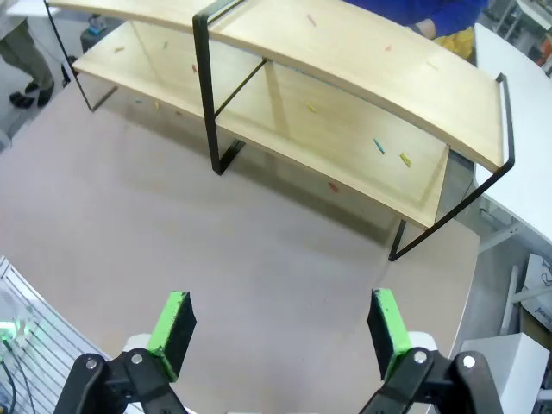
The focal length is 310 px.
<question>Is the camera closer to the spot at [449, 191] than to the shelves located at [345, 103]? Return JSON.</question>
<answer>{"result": false}</answer>
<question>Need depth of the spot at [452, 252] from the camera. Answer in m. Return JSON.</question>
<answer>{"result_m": 0.613}</answer>
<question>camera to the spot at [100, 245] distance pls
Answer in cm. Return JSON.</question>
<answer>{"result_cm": 55.9}</answer>
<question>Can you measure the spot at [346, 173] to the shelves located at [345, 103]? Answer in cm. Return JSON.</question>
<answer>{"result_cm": 15.5}</answer>
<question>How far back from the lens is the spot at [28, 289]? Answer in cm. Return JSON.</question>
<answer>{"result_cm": 63.1}</answer>
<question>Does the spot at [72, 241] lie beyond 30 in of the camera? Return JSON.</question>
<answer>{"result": false}</answer>
